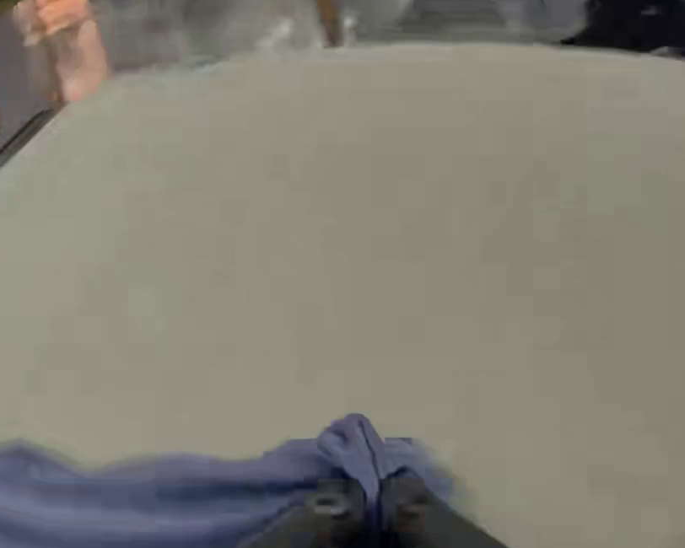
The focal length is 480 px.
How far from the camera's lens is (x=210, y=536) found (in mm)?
236

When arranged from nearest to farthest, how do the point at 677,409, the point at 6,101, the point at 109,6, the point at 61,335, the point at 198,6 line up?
the point at 677,409 → the point at 61,335 → the point at 6,101 → the point at 198,6 → the point at 109,6

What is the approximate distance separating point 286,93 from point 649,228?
580mm

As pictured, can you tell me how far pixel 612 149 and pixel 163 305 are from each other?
54.5 cm

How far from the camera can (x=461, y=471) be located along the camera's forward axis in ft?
0.900

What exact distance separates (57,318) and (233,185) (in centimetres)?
24.8

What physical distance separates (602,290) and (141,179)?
0.557 meters

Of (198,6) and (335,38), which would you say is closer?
(335,38)

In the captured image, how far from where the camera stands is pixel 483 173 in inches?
20.04

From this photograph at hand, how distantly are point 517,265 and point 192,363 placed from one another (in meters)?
0.283

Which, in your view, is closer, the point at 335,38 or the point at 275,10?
the point at 335,38

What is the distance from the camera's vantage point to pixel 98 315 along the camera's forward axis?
0.418 meters

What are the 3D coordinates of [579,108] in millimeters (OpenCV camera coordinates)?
(343, -242, 615)

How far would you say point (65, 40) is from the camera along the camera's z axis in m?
4.128

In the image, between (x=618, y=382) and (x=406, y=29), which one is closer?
(x=618, y=382)

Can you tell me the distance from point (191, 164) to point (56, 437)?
394 mm

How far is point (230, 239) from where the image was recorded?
1.561 feet

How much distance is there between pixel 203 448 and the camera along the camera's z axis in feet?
1.008

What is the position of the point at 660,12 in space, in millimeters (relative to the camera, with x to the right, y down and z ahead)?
(1512, -1265, 1743)

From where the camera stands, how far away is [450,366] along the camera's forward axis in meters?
0.333

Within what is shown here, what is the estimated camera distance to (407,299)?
387 millimetres

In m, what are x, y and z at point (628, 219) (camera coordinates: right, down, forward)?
(0.286, -0.054, 0.424)

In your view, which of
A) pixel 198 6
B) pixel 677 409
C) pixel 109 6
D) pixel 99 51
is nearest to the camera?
pixel 677 409
